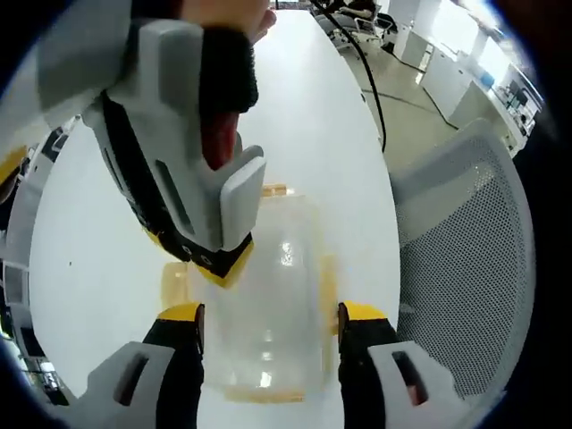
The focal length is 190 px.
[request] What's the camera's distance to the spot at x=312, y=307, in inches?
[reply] Its depth is about 7.3 in.
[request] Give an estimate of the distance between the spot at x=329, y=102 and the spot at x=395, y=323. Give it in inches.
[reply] About 14.2 in.
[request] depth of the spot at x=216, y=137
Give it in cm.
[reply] About 3.8 cm.
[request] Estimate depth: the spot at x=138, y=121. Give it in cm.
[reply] Approximately 3.1 cm.
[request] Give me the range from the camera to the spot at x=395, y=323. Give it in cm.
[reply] That's 16.8 cm.
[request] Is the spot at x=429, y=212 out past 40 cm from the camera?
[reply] no
